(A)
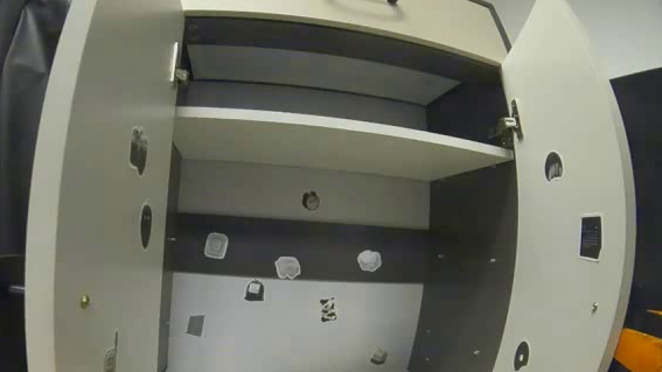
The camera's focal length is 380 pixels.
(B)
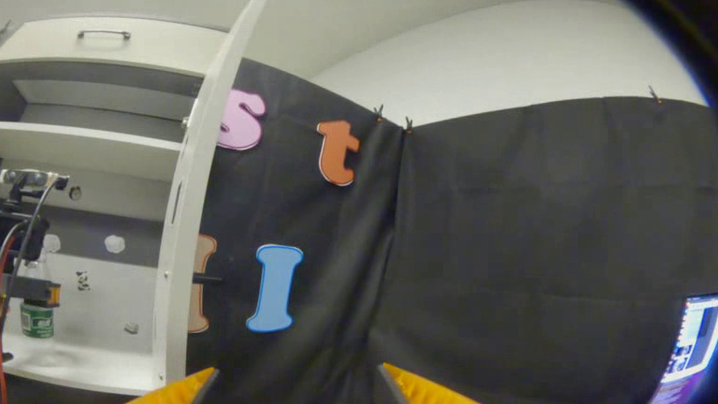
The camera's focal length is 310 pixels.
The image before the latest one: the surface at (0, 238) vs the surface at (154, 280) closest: the surface at (154, 280)
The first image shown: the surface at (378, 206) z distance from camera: 0.711 meters
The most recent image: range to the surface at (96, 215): 0.458 meters
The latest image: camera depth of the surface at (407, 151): 1.134 meters
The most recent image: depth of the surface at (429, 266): 0.915 meters
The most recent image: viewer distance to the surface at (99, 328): 0.409 meters
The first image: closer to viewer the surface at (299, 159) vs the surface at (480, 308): the surface at (480, 308)
